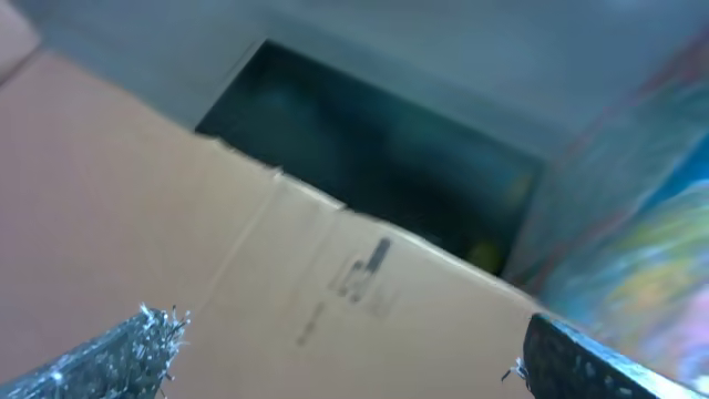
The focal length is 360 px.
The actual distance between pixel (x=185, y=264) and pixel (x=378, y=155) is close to 77 inches.
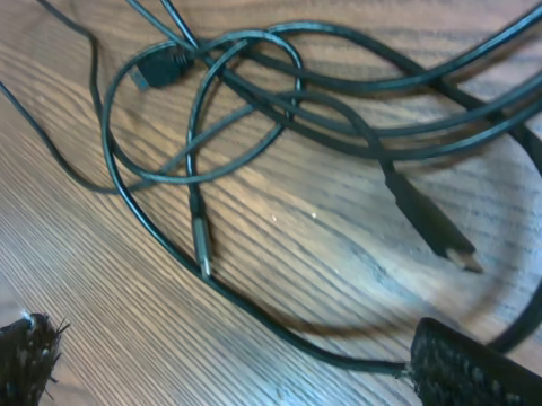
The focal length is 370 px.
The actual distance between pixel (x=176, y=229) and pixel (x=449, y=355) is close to 6 inches.
